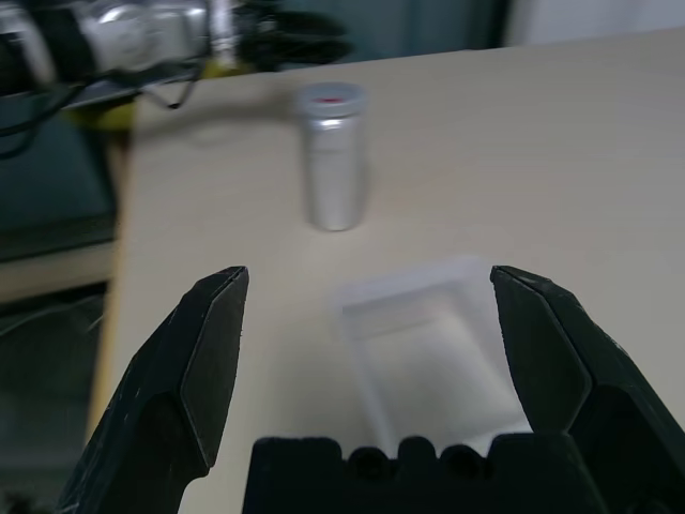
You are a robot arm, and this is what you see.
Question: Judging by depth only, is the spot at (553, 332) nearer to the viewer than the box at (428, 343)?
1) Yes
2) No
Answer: 1)

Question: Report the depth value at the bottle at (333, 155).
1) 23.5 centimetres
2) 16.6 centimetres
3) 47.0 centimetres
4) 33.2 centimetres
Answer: 4)

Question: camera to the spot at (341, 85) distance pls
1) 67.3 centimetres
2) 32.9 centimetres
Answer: 2)

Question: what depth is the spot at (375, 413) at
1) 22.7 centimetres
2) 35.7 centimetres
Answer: 1)

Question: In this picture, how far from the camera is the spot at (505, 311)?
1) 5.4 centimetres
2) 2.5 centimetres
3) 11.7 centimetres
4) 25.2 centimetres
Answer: 3)

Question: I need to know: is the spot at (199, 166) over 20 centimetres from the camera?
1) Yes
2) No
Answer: 1)

